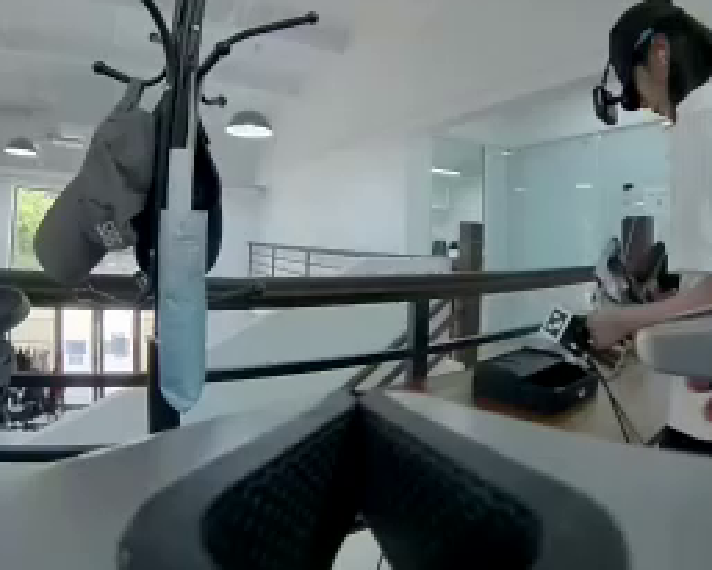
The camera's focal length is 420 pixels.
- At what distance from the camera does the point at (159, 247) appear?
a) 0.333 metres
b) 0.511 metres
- b
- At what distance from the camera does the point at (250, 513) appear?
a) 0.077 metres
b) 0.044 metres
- a
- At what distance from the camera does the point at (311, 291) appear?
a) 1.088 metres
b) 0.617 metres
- a
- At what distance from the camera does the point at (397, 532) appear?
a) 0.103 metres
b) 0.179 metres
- a
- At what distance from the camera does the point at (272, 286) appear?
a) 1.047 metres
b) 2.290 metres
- a
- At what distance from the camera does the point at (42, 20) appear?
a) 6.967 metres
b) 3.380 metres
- b
